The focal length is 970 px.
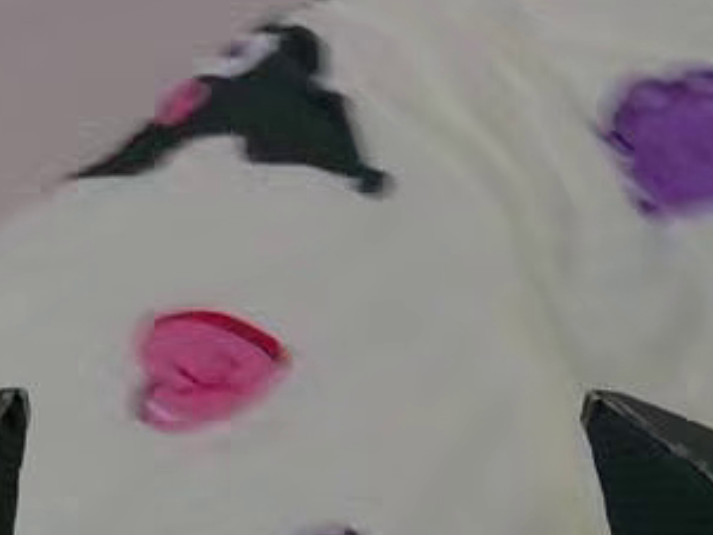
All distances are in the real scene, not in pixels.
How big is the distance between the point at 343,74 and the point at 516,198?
15.0 centimetres

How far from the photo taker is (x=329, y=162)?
518 mm

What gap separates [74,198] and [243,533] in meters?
0.254

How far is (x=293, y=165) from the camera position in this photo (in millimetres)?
521

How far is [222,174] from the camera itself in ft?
1.711

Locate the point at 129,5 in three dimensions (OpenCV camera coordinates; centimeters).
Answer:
(-19.9, -22.8, 83.7)

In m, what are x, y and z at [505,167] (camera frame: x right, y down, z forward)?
(0.073, -0.050, 0.507)

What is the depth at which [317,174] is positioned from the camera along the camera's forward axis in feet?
1.674

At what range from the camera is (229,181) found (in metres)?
0.514

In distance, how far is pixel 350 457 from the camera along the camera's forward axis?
1.210 ft

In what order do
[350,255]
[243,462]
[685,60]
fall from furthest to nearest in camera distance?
[685,60], [350,255], [243,462]

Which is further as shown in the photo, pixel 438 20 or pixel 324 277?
pixel 438 20

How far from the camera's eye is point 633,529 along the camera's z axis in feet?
0.348

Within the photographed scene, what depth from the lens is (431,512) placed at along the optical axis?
346mm

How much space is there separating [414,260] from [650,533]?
0.347m

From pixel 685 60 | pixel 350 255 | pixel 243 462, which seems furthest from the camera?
pixel 685 60

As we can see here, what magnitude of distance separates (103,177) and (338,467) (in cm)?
25.6

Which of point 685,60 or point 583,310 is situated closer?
point 583,310

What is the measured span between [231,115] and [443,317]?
8.39 inches

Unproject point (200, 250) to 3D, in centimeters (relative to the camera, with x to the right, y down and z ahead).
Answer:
(-7.7, -0.8, 47.4)

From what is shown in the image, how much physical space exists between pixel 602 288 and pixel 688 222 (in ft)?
0.207

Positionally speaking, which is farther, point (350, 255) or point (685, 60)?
point (685, 60)

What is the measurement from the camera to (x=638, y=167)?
1.665 feet
